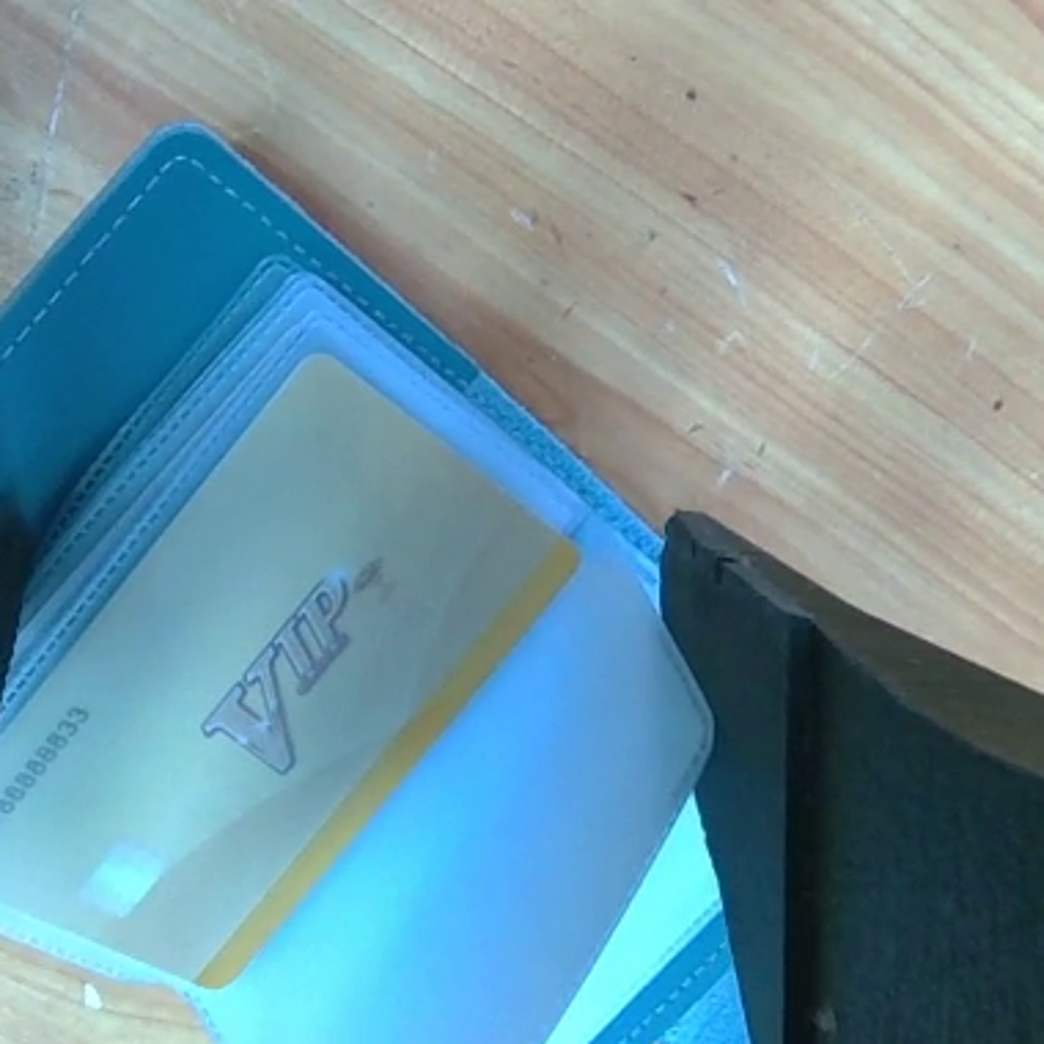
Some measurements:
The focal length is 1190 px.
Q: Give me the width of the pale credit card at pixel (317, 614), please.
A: Approximately 0.045 m.
